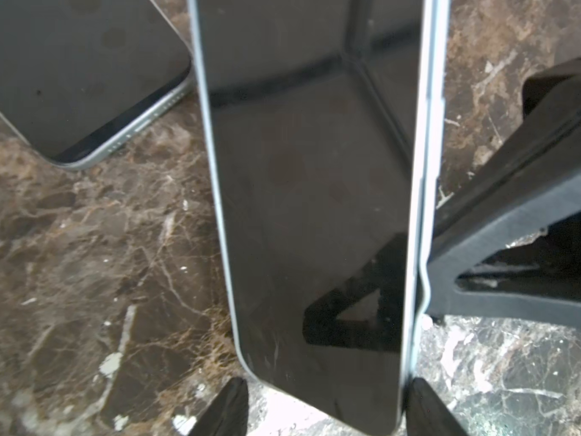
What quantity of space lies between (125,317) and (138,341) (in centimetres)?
1.1

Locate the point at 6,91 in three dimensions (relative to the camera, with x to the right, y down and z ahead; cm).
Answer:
(-10.3, -4.3, 12.2)

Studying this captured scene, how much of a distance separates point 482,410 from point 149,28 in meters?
0.24

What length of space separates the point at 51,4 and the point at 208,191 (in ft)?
0.28

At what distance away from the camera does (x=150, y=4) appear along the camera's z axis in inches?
5.09

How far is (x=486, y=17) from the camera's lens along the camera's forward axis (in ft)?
0.53

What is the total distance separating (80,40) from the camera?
126 millimetres

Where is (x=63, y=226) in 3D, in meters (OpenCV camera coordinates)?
(-0.091, 0.004, 0.128)

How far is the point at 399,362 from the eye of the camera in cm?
7.9

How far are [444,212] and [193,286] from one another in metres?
0.11

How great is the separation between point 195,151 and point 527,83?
13.9cm

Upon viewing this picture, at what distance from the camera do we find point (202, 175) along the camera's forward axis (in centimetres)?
13.5

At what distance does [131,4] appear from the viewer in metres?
0.13

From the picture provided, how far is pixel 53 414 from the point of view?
12.3cm

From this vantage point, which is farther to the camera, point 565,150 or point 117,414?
point 117,414

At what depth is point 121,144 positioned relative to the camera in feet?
0.43

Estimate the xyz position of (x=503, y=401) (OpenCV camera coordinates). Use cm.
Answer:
(12.4, 10.0, 14.7)

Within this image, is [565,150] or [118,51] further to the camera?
[118,51]

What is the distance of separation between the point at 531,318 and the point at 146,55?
0.17m

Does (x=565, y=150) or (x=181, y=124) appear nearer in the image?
(x=565, y=150)

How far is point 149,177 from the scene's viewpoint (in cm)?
13.3
